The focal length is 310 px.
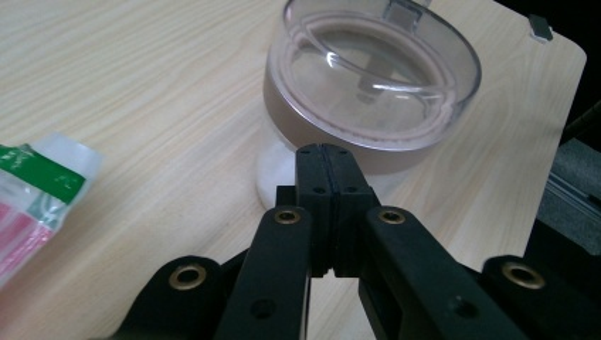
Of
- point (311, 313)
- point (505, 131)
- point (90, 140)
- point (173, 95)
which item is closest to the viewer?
point (311, 313)

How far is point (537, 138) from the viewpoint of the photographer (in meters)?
0.262

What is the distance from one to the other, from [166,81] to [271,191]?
121mm

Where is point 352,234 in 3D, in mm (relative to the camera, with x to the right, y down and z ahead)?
(14, 18, 83)

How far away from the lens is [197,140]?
201 mm

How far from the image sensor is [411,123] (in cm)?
11.2

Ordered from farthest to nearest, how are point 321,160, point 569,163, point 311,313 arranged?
point 569,163 → point 311,313 → point 321,160

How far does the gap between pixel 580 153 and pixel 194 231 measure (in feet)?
5.232

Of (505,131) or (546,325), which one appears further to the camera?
(505,131)

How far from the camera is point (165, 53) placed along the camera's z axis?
23.9cm

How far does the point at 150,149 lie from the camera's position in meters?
0.191

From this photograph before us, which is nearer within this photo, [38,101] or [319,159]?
[319,159]

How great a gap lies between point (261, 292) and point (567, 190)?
4.759ft

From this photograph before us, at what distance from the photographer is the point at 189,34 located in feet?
0.837

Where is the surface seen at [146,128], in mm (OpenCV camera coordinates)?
(-99, -27, 199)

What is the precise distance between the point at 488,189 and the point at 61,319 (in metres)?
0.265

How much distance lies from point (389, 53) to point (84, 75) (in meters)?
0.207

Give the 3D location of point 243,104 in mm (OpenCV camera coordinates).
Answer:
(-41, -48, 224)

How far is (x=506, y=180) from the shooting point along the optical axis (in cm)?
22.9

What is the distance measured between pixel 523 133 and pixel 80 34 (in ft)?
1.213

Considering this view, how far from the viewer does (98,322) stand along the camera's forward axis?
14.0 cm

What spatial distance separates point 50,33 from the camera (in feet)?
0.753

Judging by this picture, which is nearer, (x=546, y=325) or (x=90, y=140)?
(x=546, y=325)
